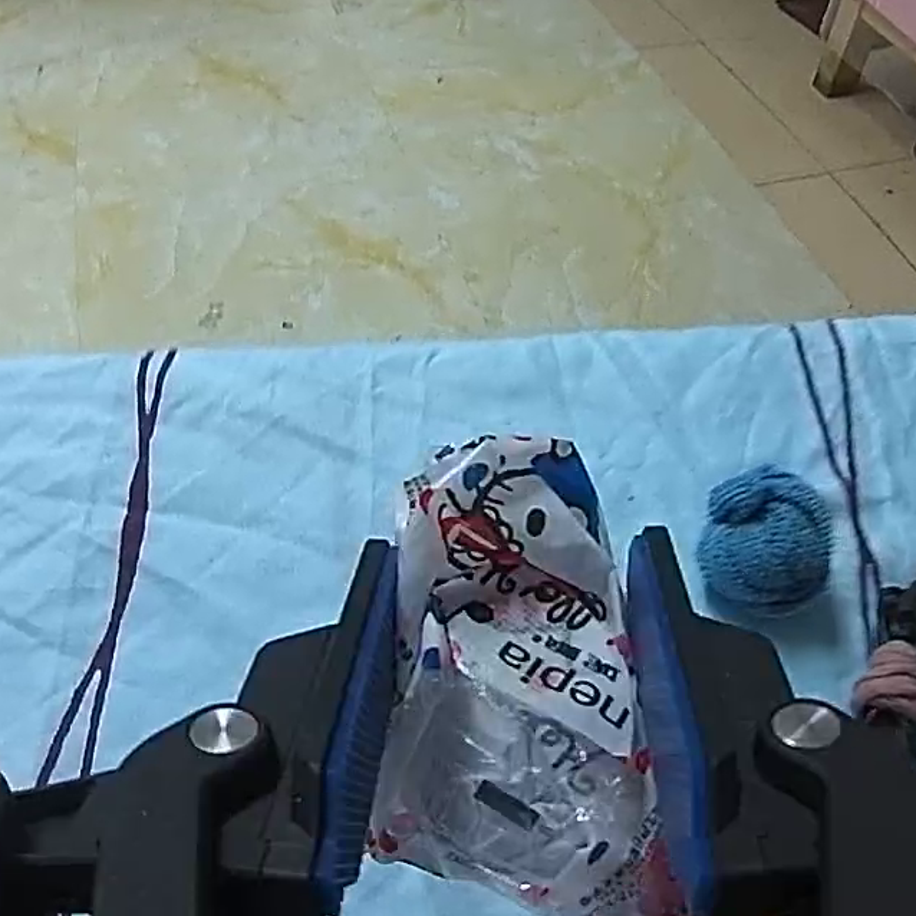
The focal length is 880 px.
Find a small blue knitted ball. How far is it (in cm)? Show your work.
Pixel: (765, 550)
Endpoints: (765, 465), (765, 615)
Apparent size = 615 - 465 = 150 px
Real size ≈ 3.8 cm
Distance from the camera = focal length · real size / apparent size = 880 · 3.8 / 150 = 22.3 cm
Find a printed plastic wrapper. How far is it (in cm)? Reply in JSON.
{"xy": [519, 784], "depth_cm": 9.9}
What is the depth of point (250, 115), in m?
1.59
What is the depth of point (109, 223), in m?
1.37
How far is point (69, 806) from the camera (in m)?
0.07
